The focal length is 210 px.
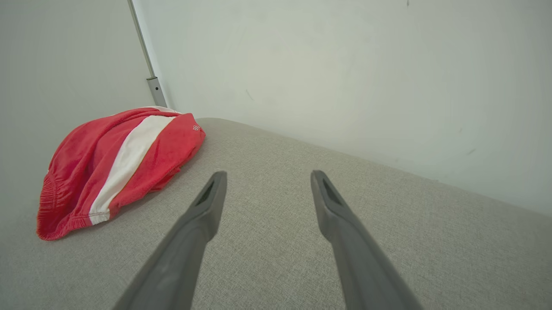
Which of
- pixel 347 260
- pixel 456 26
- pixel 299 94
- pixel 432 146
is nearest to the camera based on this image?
pixel 347 260

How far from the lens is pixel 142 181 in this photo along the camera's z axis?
0.28 m

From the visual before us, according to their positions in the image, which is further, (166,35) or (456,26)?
(166,35)

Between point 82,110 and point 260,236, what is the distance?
865 mm

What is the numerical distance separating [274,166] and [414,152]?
0.32 metres

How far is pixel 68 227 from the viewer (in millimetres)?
248

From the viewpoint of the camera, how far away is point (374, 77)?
1.410ft

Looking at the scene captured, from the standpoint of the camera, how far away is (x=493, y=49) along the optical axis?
1.016 feet

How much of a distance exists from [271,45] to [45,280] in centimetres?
58.2

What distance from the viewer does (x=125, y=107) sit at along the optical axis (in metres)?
0.83

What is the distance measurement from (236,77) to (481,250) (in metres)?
0.66

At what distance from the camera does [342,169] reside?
13.21 inches

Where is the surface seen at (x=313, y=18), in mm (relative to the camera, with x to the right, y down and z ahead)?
(85, -294, 448)

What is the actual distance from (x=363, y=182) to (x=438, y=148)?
0.786ft

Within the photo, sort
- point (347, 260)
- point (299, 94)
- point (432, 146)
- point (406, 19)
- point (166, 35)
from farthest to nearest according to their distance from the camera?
point (166, 35) > point (299, 94) > point (432, 146) > point (406, 19) > point (347, 260)

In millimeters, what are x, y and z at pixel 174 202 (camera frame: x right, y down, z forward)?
(-135, 64, 282)

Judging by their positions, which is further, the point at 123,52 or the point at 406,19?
the point at 123,52

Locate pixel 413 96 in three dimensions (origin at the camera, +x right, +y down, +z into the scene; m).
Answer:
(0.273, -0.114, 0.405)

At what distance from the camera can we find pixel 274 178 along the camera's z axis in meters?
0.31

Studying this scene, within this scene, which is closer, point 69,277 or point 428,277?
point 428,277

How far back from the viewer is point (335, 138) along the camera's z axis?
0.55m

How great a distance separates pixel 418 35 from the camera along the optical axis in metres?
0.36

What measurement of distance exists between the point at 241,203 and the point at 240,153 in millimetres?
125
